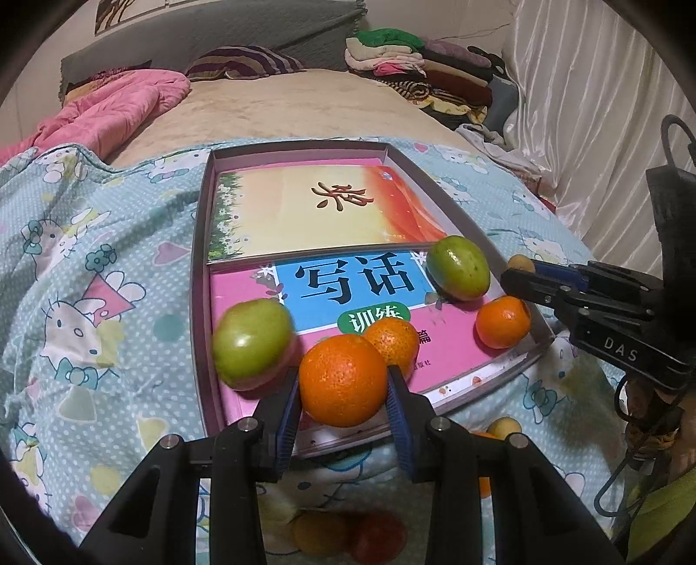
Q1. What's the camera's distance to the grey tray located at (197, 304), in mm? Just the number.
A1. 135

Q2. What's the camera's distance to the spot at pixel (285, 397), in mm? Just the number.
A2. 93

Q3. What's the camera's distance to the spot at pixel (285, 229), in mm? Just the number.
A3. 199

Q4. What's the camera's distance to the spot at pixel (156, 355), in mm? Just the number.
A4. 129

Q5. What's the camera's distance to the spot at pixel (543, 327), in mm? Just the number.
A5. 160

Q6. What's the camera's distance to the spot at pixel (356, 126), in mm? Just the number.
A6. 429

